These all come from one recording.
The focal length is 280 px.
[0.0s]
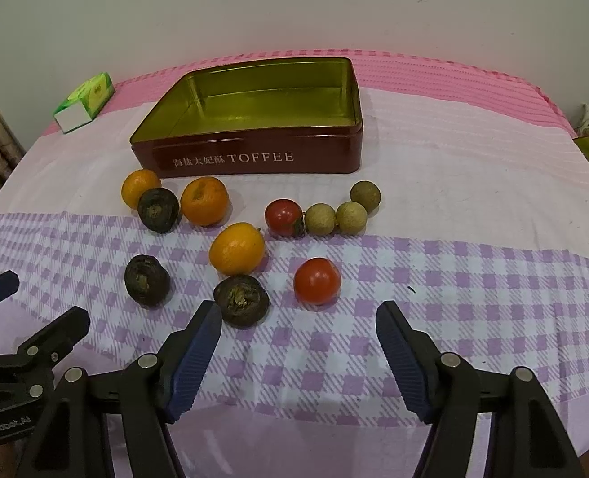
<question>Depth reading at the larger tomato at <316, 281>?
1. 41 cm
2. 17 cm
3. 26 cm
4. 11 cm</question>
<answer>2</answer>
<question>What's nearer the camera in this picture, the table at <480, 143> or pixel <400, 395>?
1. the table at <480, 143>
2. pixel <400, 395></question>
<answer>2</answer>
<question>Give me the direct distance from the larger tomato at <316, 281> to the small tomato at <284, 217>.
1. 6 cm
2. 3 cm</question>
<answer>1</answer>
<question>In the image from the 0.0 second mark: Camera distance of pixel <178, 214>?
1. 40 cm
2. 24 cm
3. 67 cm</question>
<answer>2</answer>
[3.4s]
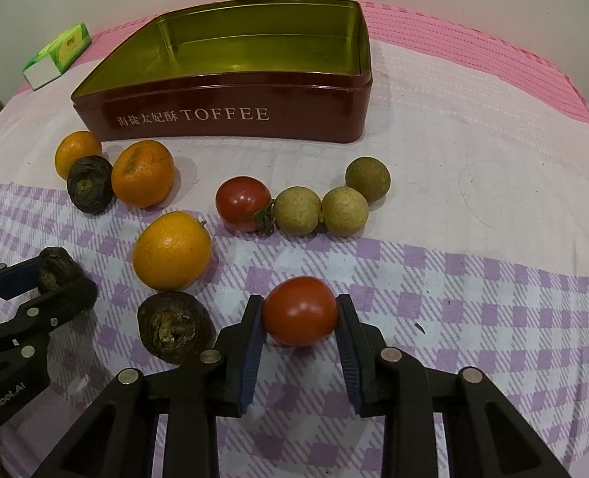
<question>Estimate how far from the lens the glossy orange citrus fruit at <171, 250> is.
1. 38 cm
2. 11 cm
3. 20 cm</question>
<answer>2</answer>
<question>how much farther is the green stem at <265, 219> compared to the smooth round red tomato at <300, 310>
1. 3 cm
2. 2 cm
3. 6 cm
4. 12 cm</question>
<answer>1</answer>
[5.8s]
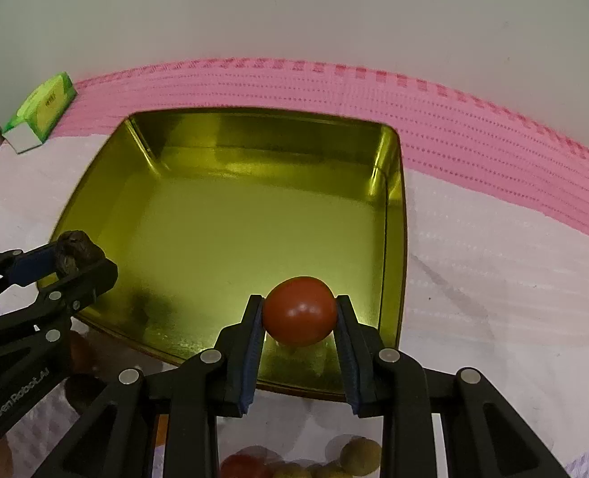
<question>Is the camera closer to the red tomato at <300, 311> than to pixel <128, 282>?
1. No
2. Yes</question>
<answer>2</answer>
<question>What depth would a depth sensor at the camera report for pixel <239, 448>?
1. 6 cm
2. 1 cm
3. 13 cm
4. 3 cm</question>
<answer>3</answer>
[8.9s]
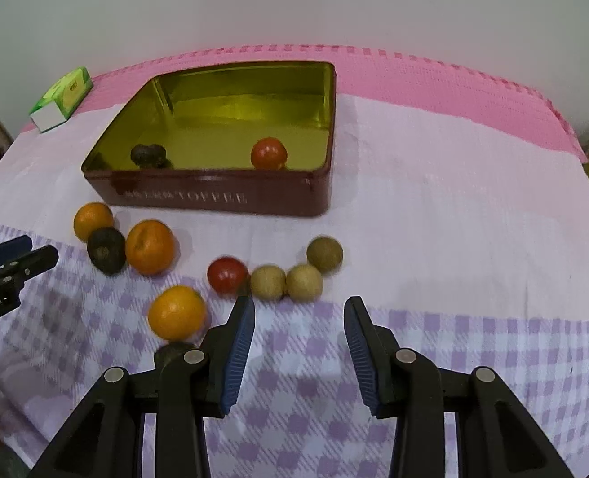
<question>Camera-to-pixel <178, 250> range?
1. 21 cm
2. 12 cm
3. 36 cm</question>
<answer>1</answer>
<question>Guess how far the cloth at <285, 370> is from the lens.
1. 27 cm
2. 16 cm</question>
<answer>2</answer>
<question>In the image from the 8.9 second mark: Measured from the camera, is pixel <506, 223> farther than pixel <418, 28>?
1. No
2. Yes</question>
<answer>1</answer>
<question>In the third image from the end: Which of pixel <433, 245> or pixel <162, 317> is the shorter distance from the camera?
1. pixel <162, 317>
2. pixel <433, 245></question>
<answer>1</answer>
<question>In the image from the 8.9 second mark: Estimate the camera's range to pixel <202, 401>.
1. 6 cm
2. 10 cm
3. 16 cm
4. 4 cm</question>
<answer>1</answer>
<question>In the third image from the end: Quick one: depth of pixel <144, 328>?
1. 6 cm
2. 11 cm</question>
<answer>2</answer>
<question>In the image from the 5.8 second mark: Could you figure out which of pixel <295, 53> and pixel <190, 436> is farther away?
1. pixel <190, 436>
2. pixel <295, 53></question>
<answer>2</answer>
